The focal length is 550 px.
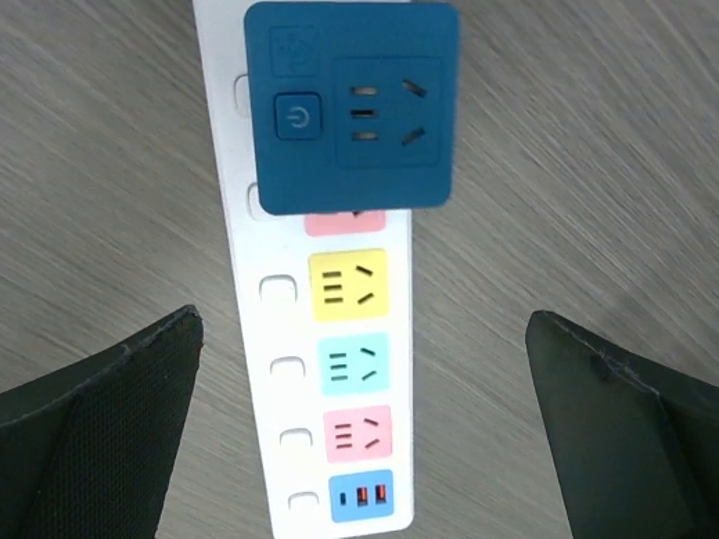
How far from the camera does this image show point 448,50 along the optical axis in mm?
149

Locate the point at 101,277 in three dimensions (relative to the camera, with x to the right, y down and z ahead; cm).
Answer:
(-12.1, 0.4, 26.0)

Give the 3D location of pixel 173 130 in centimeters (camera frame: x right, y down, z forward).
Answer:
(-8.0, -6.0, 23.6)

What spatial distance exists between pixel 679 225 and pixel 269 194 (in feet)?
0.747

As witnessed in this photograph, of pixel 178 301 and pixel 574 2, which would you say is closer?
pixel 574 2

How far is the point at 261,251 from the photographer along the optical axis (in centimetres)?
22.9

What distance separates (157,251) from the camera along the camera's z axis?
25.7 centimetres

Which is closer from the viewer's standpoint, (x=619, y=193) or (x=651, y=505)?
(x=651, y=505)

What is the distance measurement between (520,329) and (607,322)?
5.1 centimetres

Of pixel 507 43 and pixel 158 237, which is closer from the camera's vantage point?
pixel 507 43

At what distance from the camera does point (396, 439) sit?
0.914ft

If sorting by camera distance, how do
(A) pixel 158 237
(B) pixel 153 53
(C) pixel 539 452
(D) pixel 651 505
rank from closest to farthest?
(D) pixel 651 505 < (B) pixel 153 53 < (A) pixel 158 237 < (C) pixel 539 452

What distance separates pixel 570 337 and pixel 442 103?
0.249 ft

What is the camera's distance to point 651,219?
10.81 inches

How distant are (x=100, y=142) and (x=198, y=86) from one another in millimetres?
49

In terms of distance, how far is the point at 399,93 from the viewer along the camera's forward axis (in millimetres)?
152

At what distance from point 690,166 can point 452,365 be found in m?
0.159

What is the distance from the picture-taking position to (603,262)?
28.2 centimetres

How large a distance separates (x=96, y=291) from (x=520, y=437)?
0.812 ft

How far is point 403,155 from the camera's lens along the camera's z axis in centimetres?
15.9

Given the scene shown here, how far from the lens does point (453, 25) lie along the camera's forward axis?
0.147 m

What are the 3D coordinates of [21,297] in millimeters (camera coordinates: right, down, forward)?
(-159, 13, 260)

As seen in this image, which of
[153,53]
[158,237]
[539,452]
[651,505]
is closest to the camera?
[651,505]
